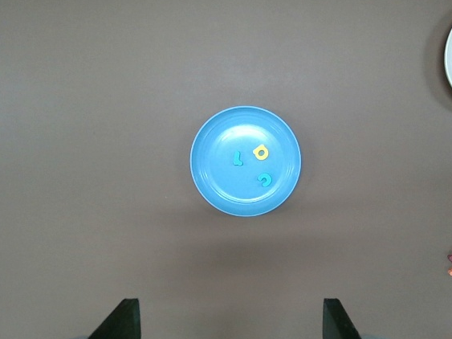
- teleop check: sideways distance from claw to the blue plate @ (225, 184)? Reply in plain English.
- Centering the tool tip on the blue plate calls for a sideways translation of 40 mm left.
- The blue plate: how far in front of the fingers, along the direction the hand points? Reply in plain English.
- The gripper's remaining advance to be level with the blue plate is 418 mm.
